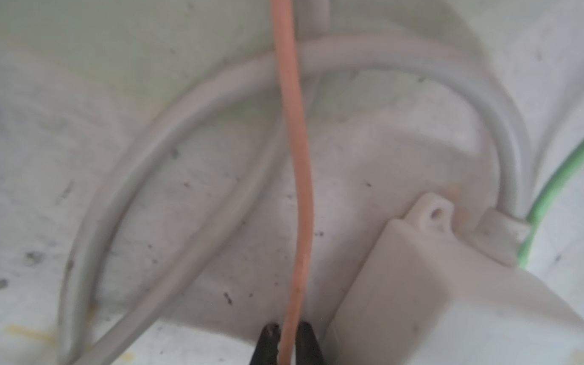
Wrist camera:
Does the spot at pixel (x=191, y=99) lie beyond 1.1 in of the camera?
Yes.
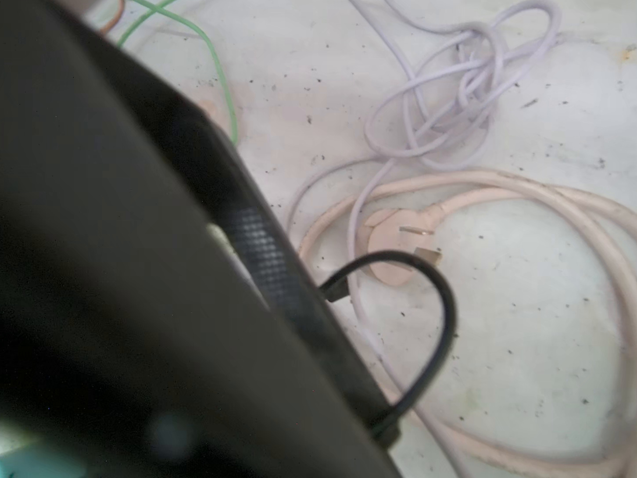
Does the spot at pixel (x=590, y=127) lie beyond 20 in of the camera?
No.
